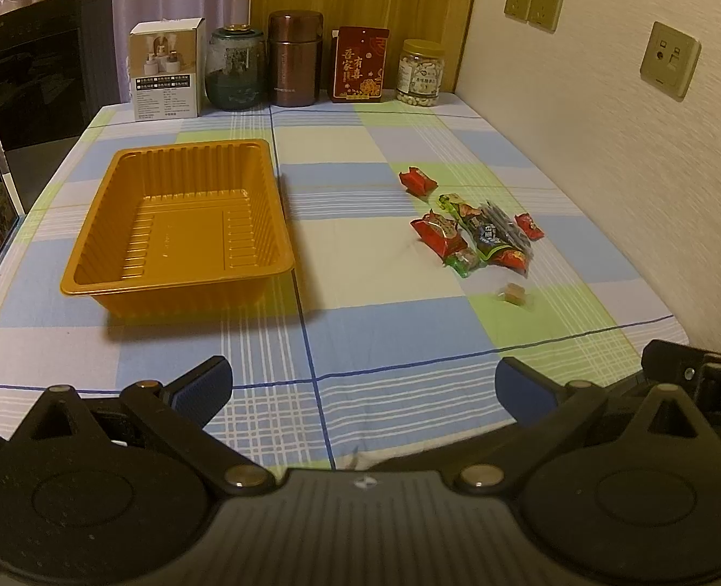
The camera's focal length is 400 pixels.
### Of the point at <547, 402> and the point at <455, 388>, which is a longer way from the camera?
point at <455, 388>

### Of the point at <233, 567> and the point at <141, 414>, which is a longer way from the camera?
point at <141, 414>

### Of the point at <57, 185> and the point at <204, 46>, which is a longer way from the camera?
point at <204, 46>

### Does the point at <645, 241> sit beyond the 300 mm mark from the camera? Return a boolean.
true

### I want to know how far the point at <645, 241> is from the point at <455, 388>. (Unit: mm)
383

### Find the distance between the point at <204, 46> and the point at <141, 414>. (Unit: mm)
786

